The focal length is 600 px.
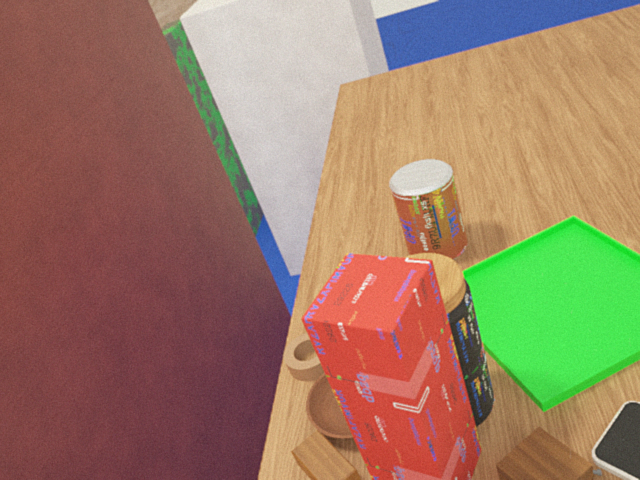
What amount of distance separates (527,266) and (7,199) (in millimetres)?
667

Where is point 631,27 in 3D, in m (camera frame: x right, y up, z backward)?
(0.580, 0.395, -1.109)

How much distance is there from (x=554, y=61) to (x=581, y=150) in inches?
13.39

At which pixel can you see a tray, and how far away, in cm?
[559,310], 60.1 cm

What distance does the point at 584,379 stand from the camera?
0.52 meters

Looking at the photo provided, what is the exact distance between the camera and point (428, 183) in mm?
667

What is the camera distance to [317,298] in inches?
15.67

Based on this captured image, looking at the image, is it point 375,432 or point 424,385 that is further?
point 375,432

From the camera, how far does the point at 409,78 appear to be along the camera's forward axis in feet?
4.09

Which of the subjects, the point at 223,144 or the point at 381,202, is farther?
the point at 223,144

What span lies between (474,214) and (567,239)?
0.13 meters

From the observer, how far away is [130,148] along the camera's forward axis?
1112 mm

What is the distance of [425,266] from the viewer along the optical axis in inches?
15.36

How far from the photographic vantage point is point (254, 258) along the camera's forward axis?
160.3cm

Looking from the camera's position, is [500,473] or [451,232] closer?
[500,473]

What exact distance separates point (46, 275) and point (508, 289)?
619 mm

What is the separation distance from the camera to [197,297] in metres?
1.25

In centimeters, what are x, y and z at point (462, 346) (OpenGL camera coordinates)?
(11.2, -8.4, -46.9)
